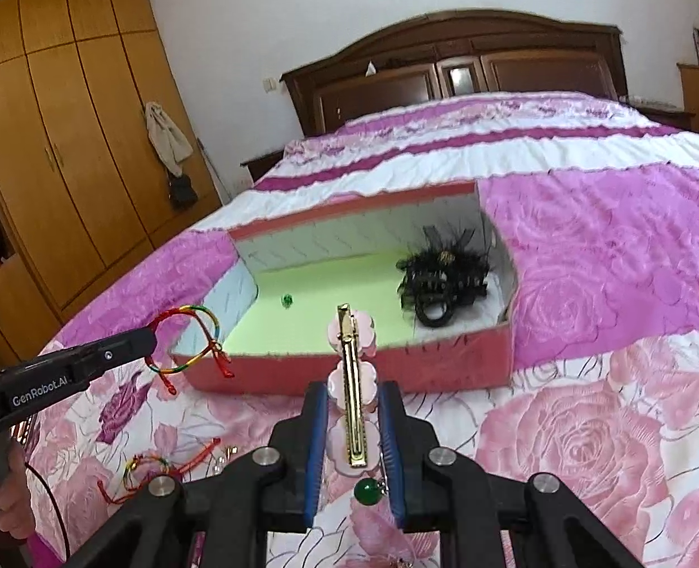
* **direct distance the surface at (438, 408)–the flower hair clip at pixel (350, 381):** 11.3 cm
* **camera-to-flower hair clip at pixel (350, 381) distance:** 11.5 cm
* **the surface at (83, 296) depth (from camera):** 149.1 cm
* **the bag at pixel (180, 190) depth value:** 210.0 cm
